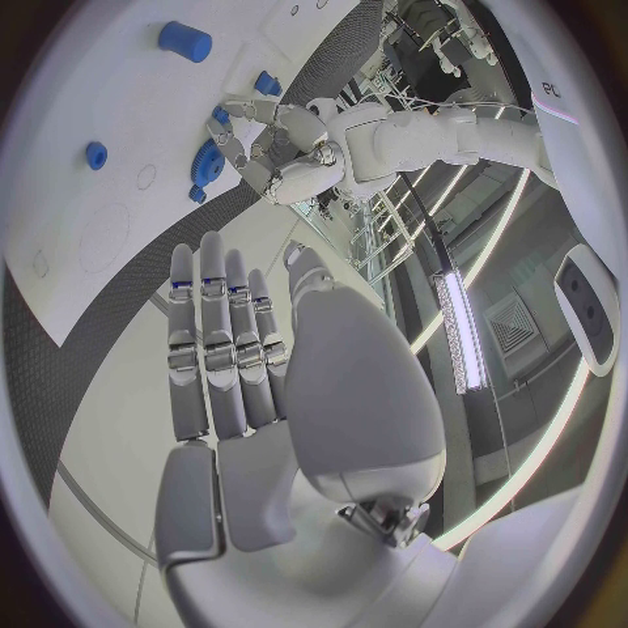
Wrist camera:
Q1. Report the depth value at the spot at pixel (155, 241). (Unit: meters)
A1. 0.19

Q2. Need the camera-distance difference: the spot at pixel (429, 306) minus the spot at pixel (338, 275). (Unit: meters)
A2. 0.79

Q3. Is the spot at pixel (393, 306) less than 1.2 m away from where the picture was taken? Answer yes or no.
A3. No.

Q4. How much farther into the scene does the spot at pixel (411, 312) lie than the spot at pixel (160, 207), in meters?
A4. 2.03

Q5. Please report the distance between the lens and the spot at pixel (462, 368). (Unit: meters)
A5. 0.44

